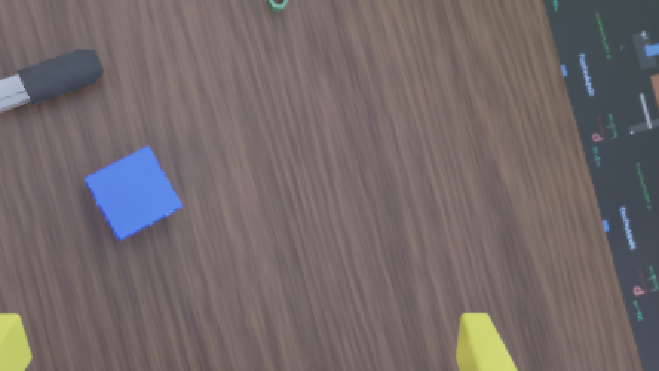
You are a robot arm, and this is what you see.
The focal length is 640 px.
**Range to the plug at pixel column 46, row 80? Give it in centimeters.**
The depth is 28.4 cm.

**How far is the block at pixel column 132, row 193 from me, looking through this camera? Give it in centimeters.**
I'd estimate 27.5 cm.

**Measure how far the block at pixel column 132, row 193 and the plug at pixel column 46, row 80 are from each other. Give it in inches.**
The distance is about 2.6 in.

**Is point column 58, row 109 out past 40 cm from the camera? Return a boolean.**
false

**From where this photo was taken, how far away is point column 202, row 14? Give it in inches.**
12.8 in, roughly.

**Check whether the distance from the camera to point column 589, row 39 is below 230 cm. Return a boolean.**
true

